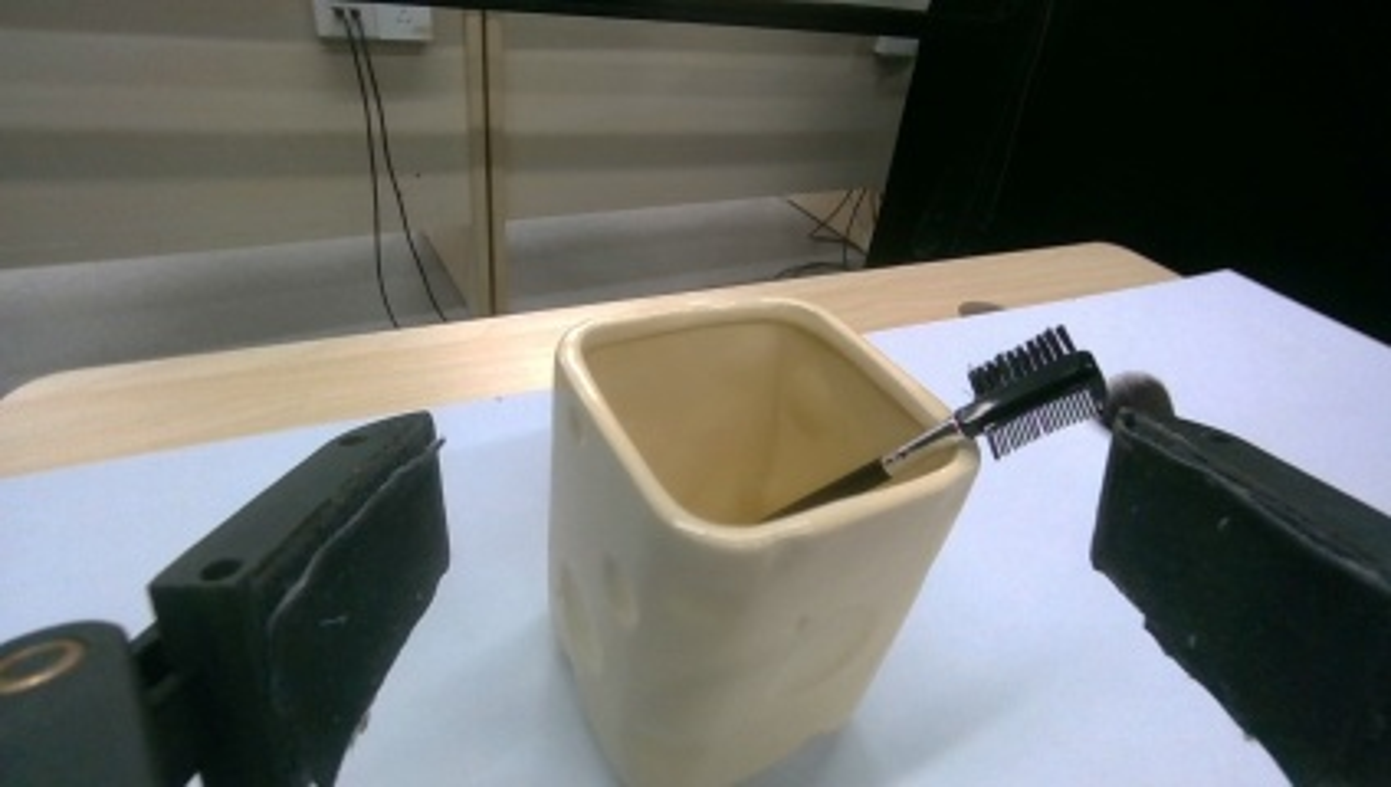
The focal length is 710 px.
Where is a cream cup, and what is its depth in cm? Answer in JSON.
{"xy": [746, 542], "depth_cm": 12.8}
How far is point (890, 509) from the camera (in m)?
0.141
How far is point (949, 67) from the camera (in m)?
1.258
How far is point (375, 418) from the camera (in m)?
0.323
